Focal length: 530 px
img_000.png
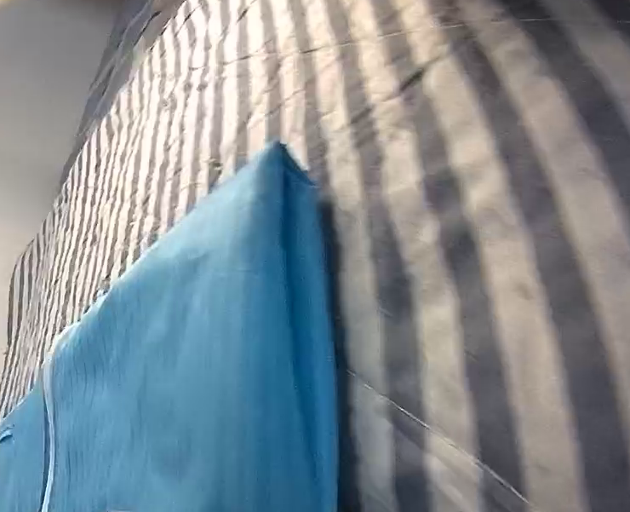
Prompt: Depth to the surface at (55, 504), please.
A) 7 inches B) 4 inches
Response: A

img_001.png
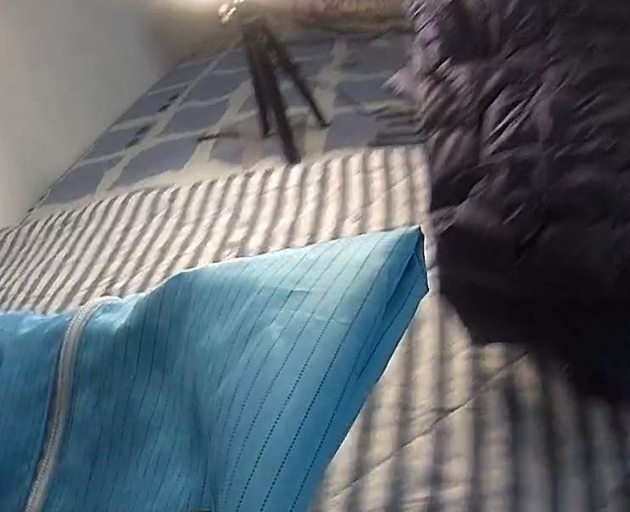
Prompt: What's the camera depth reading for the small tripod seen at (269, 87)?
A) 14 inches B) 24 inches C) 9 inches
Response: B

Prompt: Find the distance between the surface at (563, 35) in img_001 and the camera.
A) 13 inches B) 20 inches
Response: A

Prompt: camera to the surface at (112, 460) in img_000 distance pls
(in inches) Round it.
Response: 6 inches

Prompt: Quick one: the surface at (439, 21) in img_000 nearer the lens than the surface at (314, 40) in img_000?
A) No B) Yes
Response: B

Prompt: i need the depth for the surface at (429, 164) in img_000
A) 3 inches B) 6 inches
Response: B

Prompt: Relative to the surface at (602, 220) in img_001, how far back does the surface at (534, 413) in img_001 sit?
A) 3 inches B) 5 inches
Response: A

